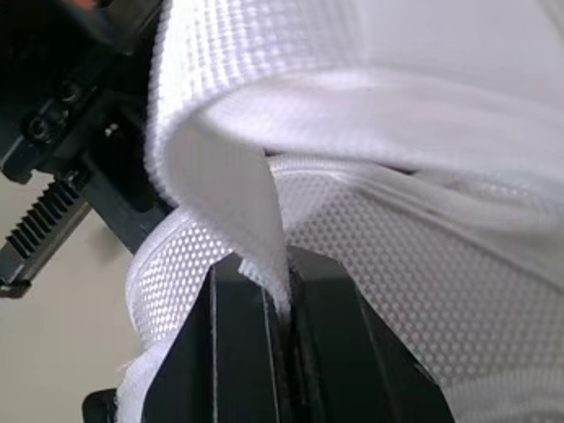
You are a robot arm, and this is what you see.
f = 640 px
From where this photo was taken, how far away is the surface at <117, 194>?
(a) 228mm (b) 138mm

(b)

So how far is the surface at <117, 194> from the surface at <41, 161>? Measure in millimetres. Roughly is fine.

18mm

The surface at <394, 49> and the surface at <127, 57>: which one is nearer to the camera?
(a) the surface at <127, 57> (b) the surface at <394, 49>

(b)

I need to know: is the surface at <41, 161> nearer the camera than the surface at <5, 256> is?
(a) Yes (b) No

(a)

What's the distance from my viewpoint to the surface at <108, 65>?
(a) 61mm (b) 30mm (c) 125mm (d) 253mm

(c)

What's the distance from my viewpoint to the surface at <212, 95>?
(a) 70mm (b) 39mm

(a)

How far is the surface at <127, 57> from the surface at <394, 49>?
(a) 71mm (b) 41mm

(a)

